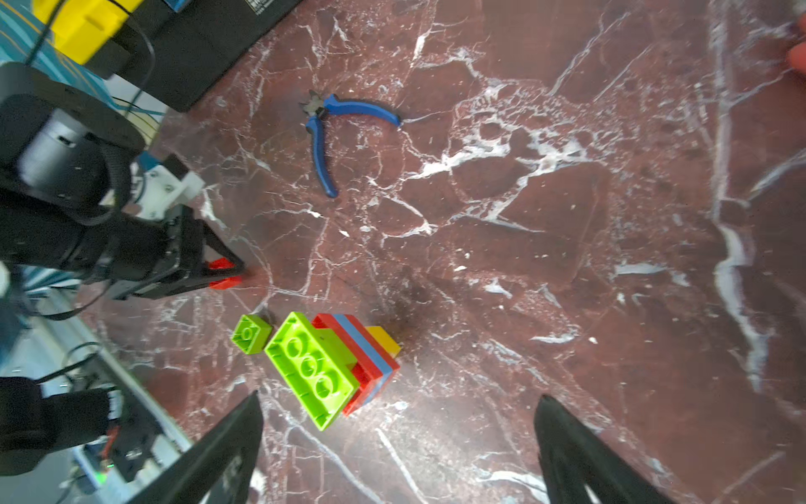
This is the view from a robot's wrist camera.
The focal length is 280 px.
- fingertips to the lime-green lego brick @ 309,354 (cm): 11
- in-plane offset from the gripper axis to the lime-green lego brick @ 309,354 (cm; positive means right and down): (-6, 5)
